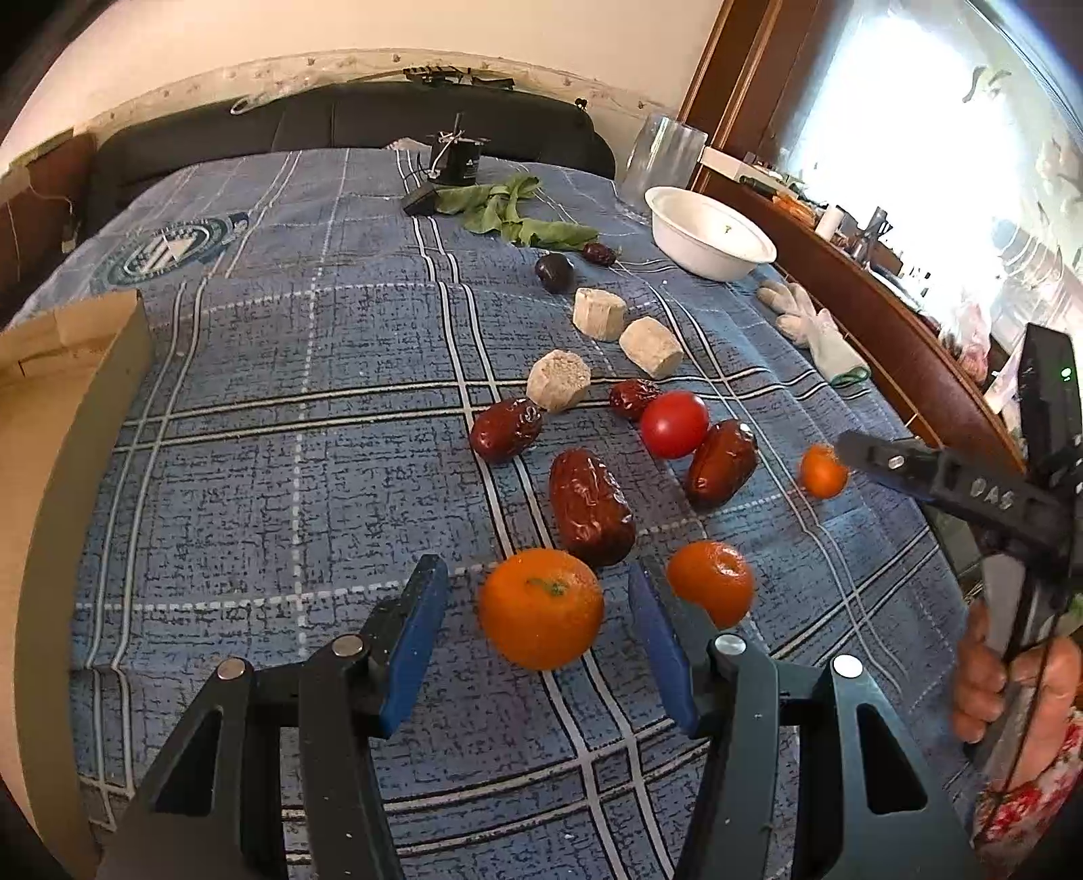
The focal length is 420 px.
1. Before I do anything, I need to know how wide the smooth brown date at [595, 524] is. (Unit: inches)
1 inch wide.
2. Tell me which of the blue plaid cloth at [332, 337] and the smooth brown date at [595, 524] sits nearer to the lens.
The smooth brown date is in front.
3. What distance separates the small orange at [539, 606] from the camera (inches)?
It's about 4 inches away.
